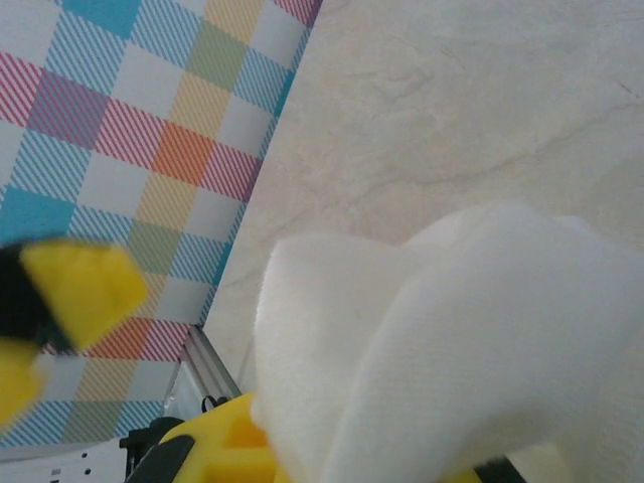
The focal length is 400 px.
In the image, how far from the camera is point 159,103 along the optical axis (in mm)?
632

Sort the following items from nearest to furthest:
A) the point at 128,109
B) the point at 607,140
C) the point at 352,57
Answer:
the point at 607,140 → the point at 352,57 → the point at 128,109

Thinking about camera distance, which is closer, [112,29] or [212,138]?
[112,29]

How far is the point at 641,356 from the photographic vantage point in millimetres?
226

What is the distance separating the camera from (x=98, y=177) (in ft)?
2.01

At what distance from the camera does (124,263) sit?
0.18 metres

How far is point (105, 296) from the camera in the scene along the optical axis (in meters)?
0.19

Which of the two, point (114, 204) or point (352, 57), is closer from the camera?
point (352, 57)

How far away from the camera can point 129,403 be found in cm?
74.3

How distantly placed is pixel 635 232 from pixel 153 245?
657mm

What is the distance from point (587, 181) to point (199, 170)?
58.5 centimetres

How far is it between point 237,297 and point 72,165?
320 mm

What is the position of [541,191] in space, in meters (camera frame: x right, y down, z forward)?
(0.170, -0.039, 0.297)

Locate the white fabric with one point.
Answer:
(453,331)

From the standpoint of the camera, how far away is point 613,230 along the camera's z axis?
0.834 feet

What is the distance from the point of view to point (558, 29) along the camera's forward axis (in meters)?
0.32

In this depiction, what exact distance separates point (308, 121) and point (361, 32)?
0.14 m

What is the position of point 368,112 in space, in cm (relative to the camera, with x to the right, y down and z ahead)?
(6.4, -16.2, 49.0)
